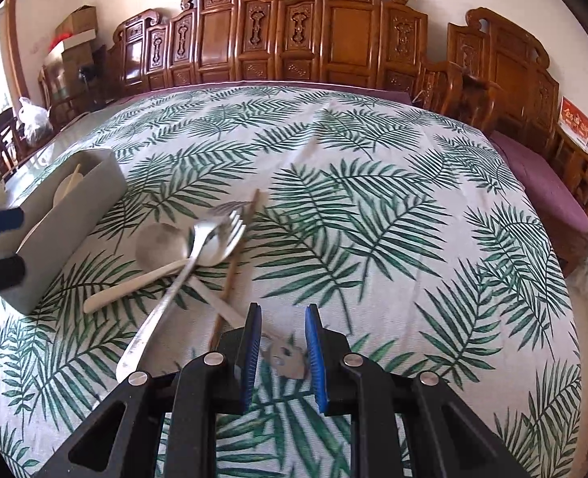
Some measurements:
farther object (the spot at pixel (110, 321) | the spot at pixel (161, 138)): spot at pixel (161, 138)
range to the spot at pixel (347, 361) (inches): 3.0
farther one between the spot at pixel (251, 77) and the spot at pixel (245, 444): spot at pixel (251, 77)
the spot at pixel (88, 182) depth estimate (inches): 7.2
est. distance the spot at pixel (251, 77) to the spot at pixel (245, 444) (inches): 53.2
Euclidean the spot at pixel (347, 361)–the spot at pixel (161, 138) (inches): 15.8
